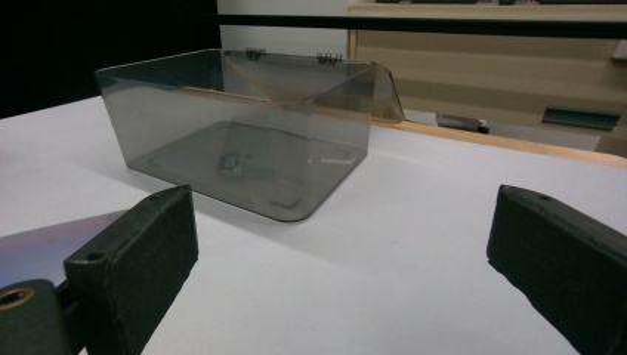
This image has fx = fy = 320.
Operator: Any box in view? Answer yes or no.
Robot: yes
